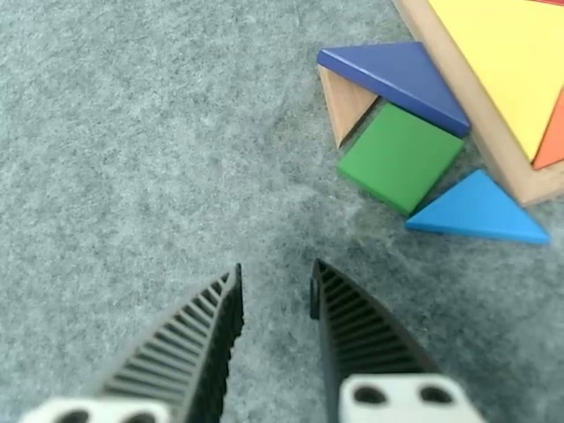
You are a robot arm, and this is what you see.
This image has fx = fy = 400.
Q1. Is the plain wood triangle @ (x=343, y=100) farther from the camera than point (x=484, y=401), or is it the other way around?
A1. The plain wood triangle @ (x=343, y=100).

Q2. From this vantage point, how far off is point (x=498, y=330)?
A2. Around 5.2 inches.

Q3. Point (x=287, y=375) and point (x=135, y=207): which is further from the camera?
A3. Point (x=135, y=207).

Q4. How far away from the viewer does point (x=143, y=258) sit?
A4. Around 6.7 inches.

